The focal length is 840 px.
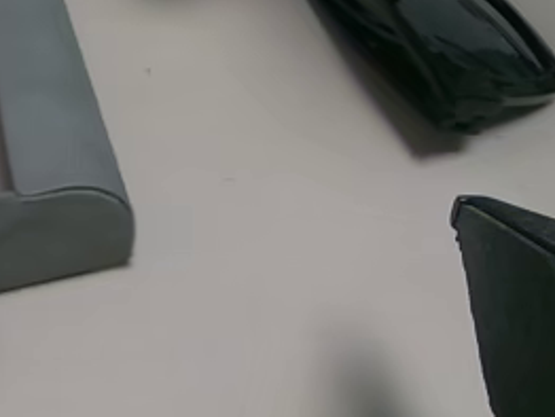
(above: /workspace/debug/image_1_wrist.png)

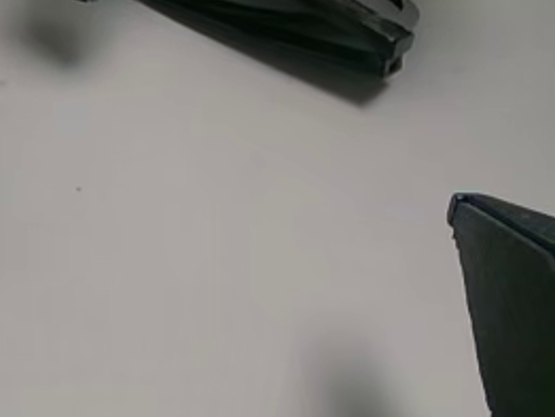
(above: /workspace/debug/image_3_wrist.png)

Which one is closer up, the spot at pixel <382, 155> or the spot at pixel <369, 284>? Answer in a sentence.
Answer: It's the spot at pixel <369, 284>.
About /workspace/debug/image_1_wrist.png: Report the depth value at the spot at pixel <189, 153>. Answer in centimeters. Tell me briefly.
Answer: About 19.2 centimetres from the camera.
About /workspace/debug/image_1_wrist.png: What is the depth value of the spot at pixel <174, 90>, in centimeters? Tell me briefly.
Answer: Maybe 20.8 centimetres.
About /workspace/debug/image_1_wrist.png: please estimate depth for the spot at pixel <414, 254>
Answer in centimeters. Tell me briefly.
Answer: Maybe 17.5 centimetres.
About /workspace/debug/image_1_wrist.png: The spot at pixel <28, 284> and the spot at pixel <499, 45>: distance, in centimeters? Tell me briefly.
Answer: Roughly 12.5 centimetres in a straight line.
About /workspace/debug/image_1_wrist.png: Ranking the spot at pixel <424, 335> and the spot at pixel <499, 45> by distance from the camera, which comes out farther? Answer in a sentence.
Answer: The spot at pixel <499, 45> sits farther back.
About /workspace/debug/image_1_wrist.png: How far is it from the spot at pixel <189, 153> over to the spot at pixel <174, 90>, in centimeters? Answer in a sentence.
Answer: That's roughly 2.4 centimetres.
